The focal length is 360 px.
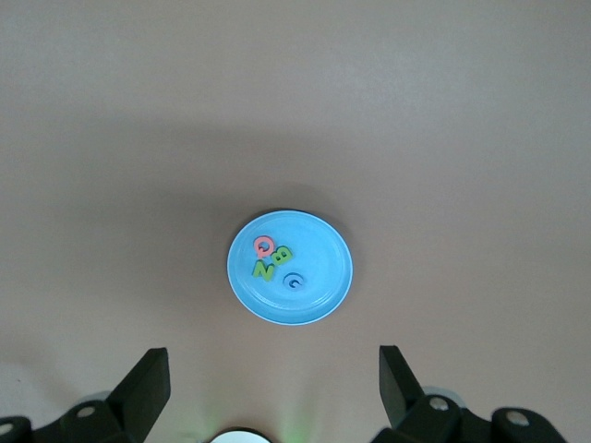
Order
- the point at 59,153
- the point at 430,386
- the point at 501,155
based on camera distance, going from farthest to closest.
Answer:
the point at 430,386
the point at 59,153
the point at 501,155

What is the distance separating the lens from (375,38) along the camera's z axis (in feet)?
1.58

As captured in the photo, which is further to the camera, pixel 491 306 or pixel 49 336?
pixel 49 336

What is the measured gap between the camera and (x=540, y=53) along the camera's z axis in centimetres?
47.3

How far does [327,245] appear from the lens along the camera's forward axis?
0.57 m

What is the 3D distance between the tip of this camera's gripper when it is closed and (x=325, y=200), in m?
0.40

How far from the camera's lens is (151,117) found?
0.54 meters

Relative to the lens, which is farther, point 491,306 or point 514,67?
point 491,306

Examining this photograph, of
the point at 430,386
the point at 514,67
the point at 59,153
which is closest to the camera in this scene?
the point at 514,67

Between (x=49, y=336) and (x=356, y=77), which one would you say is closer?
(x=356, y=77)

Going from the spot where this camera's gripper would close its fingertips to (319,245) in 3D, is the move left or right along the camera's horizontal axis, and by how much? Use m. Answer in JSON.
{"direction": "right", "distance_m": 0.044}

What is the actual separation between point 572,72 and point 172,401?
0.86 meters

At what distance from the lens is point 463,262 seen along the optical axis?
1.860 ft

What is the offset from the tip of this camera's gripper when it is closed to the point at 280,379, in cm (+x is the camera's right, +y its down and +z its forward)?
(-2.2, 23.1, 49.6)

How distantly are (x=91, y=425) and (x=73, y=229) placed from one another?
59.9 centimetres

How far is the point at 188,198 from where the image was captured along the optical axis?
1.865ft

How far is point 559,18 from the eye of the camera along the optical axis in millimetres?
460

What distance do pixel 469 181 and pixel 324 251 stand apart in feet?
0.79

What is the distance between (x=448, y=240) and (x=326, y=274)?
0.652ft

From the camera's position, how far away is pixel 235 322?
2.069 ft

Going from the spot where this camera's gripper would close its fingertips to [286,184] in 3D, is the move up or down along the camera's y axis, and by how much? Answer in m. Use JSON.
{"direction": "up", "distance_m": 0.119}

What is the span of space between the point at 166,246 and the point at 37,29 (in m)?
0.36

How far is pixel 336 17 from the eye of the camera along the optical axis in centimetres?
47.8

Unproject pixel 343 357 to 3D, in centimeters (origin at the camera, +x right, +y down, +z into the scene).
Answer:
(8.2, 24.0, 63.6)

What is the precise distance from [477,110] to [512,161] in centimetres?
9.1

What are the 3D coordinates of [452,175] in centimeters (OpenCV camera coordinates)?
(23.0, -7.0, 52.8)

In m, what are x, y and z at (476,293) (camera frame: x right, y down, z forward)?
(0.291, 0.115, 0.580)
